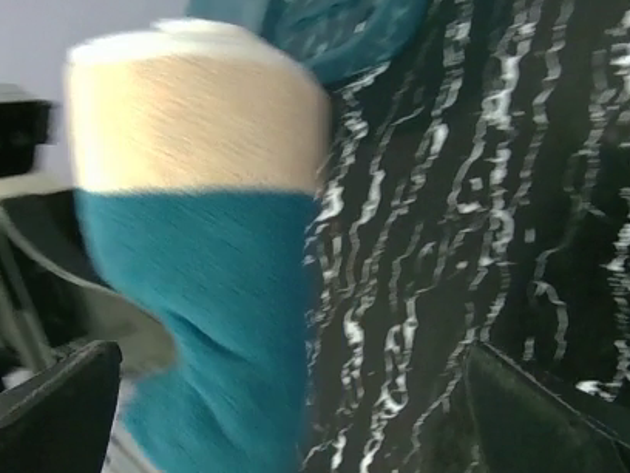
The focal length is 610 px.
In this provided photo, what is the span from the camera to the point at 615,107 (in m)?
0.43

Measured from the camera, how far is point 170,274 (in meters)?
0.21

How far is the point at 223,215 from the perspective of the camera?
0.689 ft

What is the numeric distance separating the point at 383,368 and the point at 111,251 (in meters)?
0.34

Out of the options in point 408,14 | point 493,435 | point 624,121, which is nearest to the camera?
point 493,435

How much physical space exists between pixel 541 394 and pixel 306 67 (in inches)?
24.38

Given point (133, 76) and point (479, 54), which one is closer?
point (133, 76)

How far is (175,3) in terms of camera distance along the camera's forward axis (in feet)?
2.55

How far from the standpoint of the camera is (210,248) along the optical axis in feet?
0.69

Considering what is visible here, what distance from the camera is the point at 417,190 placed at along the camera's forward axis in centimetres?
54.3

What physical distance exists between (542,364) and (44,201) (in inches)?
13.20

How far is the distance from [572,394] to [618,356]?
0.32 m

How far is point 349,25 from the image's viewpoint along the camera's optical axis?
0.68 metres

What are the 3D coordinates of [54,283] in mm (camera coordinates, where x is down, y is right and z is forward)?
(22, -122, 279)

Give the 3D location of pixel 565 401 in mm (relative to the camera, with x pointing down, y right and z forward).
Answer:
(28, 43, 102)

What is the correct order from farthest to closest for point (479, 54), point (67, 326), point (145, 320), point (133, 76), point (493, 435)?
point (479, 54)
point (67, 326)
point (145, 320)
point (133, 76)
point (493, 435)

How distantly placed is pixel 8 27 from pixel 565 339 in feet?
2.09

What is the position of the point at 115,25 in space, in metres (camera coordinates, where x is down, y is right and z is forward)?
(-0.252, -0.240, 0.733)

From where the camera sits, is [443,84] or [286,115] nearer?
[286,115]

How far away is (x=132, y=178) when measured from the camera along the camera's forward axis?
0.21m

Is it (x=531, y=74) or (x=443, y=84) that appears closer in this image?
(x=531, y=74)

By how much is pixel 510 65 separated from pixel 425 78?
88 mm

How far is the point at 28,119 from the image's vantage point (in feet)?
0.96
